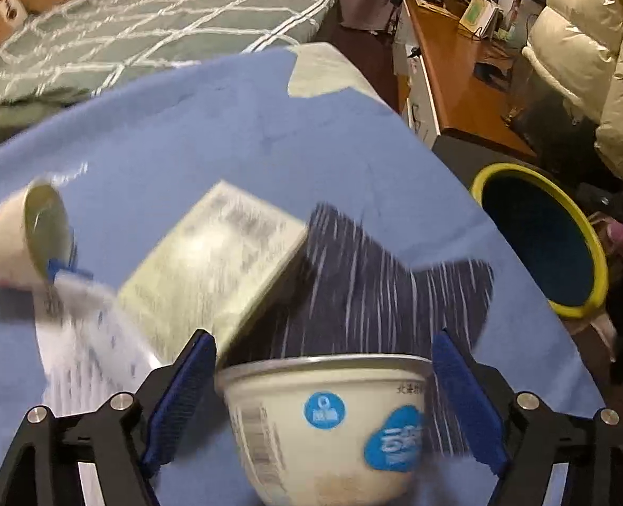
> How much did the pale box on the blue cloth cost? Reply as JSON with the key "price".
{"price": "can't tell from the photo"}
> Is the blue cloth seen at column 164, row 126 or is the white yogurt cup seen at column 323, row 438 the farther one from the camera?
the blue cloth
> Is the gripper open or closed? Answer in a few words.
Open, jaws apart
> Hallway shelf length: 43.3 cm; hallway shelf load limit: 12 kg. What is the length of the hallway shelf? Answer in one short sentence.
The hallway shelf is 43.3 cm long.
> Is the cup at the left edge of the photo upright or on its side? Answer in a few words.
On its side
